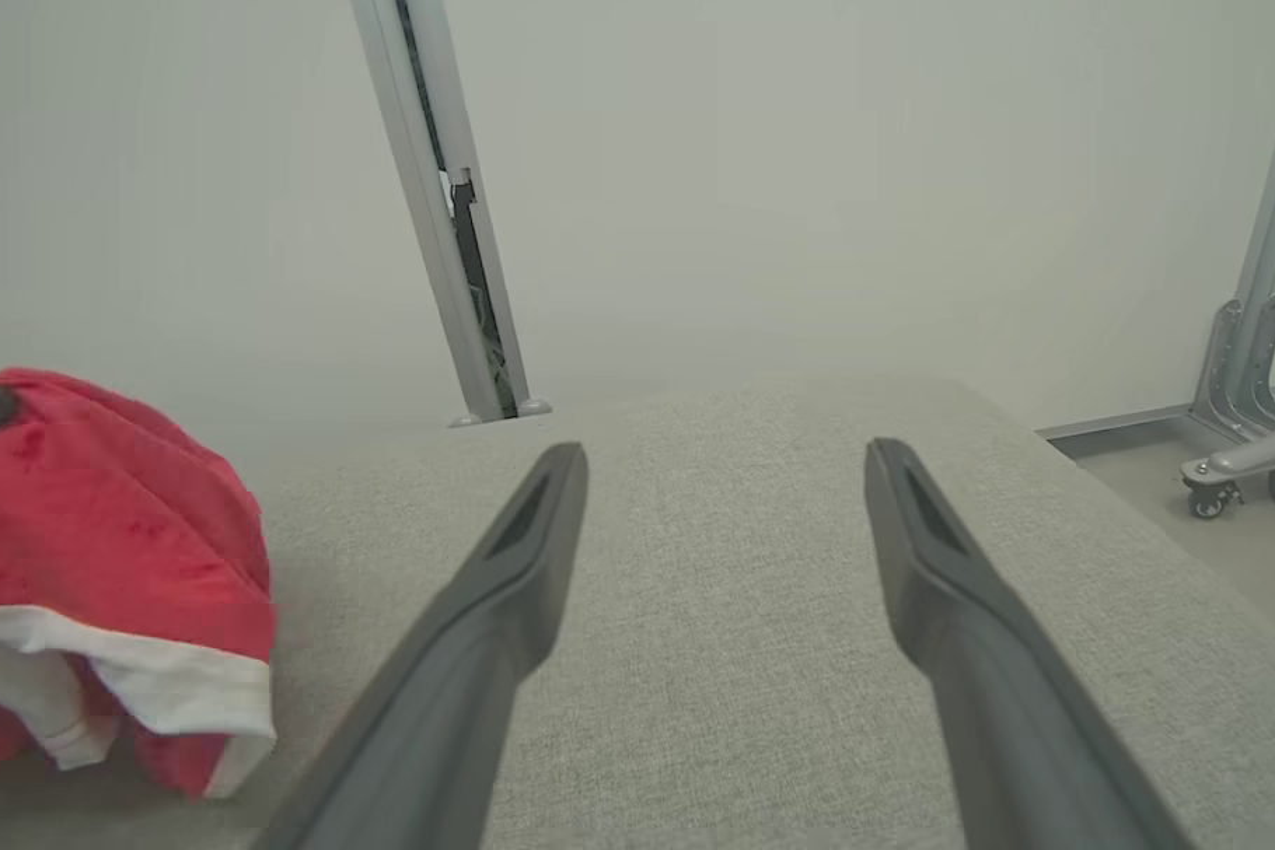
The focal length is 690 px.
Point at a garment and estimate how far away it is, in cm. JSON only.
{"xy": [60, 546], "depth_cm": 18.2}
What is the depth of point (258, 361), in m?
0.712
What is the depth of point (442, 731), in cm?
6.3
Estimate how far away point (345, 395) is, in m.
0.748
